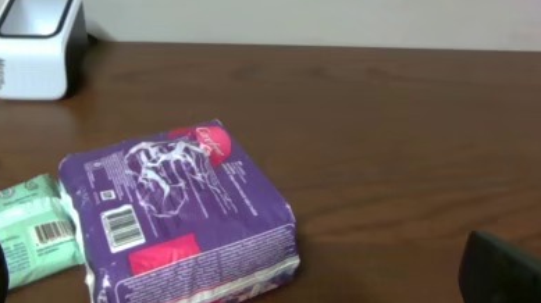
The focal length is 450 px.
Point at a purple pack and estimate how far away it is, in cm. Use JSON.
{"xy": [185, 225], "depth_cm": 25.2}
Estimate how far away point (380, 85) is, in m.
0.520
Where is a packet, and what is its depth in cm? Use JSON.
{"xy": [18, 213], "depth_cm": 29.0}
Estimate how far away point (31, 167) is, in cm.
38.3
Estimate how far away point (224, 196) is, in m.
0.272
